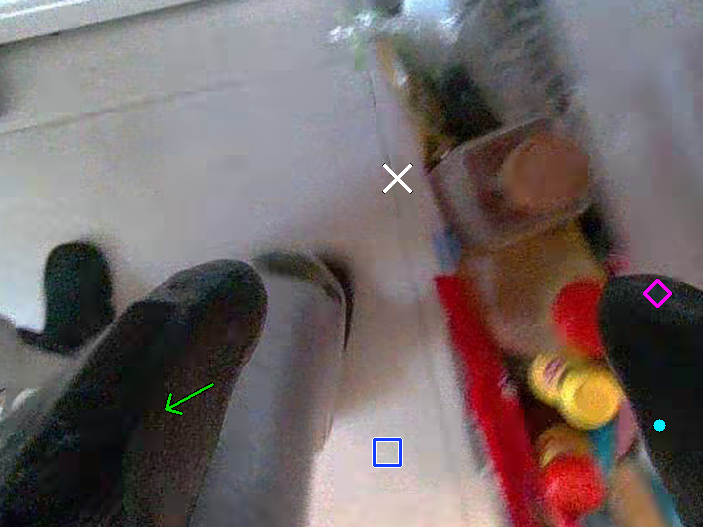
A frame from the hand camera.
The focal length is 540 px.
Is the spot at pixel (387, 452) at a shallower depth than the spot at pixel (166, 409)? no
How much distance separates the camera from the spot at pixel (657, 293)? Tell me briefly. 0.087 m.
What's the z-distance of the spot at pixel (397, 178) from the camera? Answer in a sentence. The camera is 0.621 m from the spot at pixel (397, 178).
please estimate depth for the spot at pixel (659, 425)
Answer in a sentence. The spot at pixel (659, 425) sits about 0.084 m away.
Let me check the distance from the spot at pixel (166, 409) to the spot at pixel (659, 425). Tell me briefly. Somewhere around 0.075 m.
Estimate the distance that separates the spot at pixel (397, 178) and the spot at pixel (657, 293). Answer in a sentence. That's roughly 0.544 m.
